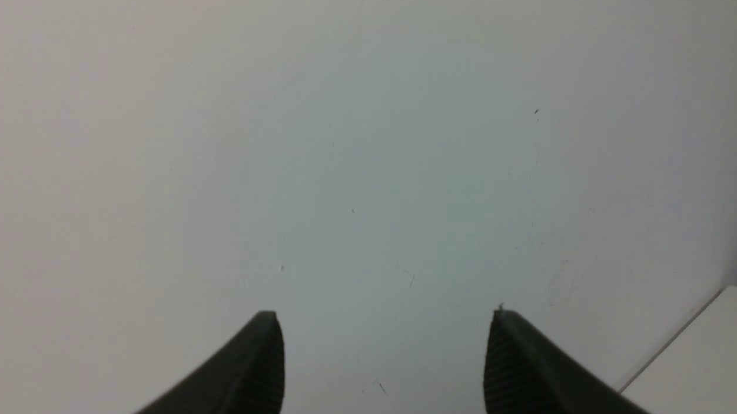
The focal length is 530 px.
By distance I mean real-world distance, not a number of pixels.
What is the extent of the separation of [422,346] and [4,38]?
0.341 metres

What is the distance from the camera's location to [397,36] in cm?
35.3

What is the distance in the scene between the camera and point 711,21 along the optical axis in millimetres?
627

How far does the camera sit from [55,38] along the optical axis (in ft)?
0.791

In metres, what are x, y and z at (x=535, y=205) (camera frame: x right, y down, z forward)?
(0.154, -0.001, 0.488)

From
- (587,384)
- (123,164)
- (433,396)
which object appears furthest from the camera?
(433,396)

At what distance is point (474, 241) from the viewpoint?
44.6cm

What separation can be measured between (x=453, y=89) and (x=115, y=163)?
0.777 feet

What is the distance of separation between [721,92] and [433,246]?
20.50 inches

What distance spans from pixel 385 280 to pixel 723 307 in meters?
0.691

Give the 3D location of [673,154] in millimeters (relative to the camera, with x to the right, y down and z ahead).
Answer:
(366, -62, 639)

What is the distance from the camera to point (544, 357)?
0.092 m

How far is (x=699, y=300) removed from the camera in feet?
2.652

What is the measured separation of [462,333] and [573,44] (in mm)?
272

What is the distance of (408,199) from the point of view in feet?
1.280

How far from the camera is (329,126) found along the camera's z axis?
33.6 cm

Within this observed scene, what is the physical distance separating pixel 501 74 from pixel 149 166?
0.276 meters

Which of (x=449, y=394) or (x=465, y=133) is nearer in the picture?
(x=465, y=133)

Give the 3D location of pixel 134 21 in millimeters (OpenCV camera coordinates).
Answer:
(-112, -89, 258)

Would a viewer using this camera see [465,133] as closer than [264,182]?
No

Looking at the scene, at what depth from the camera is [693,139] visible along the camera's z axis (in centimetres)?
66.5

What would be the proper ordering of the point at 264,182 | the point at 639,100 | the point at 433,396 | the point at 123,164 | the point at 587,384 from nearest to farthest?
the point at 587,384, the point at 123,164, the point at 264,182, the point at 433,396, the point at 639,100

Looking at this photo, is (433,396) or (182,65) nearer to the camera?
(182,65)
